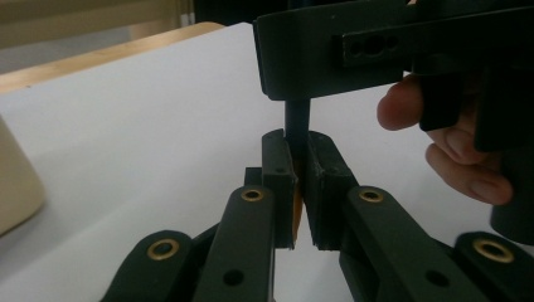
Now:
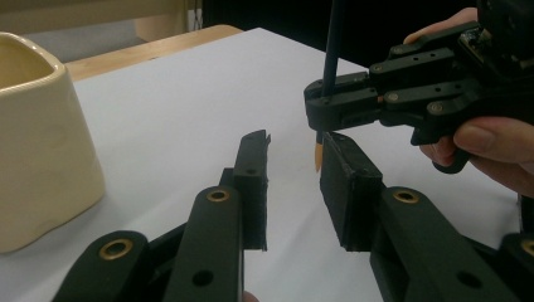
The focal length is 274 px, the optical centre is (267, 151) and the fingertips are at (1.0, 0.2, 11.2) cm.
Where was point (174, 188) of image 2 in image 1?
[133, 192]
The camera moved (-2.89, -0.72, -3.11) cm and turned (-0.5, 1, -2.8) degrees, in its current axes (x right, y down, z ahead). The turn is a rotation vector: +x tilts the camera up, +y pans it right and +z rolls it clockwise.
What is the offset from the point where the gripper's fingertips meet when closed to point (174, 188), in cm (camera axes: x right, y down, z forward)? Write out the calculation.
In image 1: (133, 192)
Lens distortion: small
Without the rotation = (133, 192) rotated by (0.5, -1, 2.8) degrees = (125, 183)
Shift in x = 125 − 174 = -49 px
Pixels from centre = 125 − 267 = -142 px
Depth = (focal length × move right − pixels from centre × move ahead) / shift = (274 × (-2.89) − (-142) × (-3.11)) / (-49) = (-791.86 − 441.62) / (-49) = -1233.48 / (-49) = 25.2 cm
Right of the camera = (x − centre x) × depth / focal length = (174 − 267) × 25.2 / 274 = -8.6 cm
Down from the camera = (y − centre y) × depth / focal length = (188 − 151) × 25.2 / 274 = 3.4 cm
From the fingertips = (right, down, depth) − fingertips = (-8.6, 3.4, 25.2) − (1.0, 0.2, 11.2) = (-9.6, 3.2, 14.0) cm
Between the fingers? no
